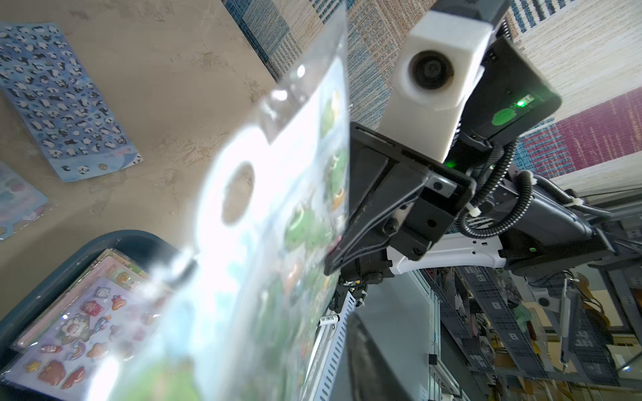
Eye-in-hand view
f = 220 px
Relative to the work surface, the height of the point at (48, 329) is 3.5 cm.
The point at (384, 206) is 32.1 cm above the work surface.
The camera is 38.2 cm above the work surface.
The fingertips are 30.2 cm off the work surface.
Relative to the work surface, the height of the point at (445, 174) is 34.8 cm.
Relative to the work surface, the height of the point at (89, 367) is 3.3 cm.
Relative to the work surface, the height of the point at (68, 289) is 4.3 cm.
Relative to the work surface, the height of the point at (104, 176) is 0.0 cm.
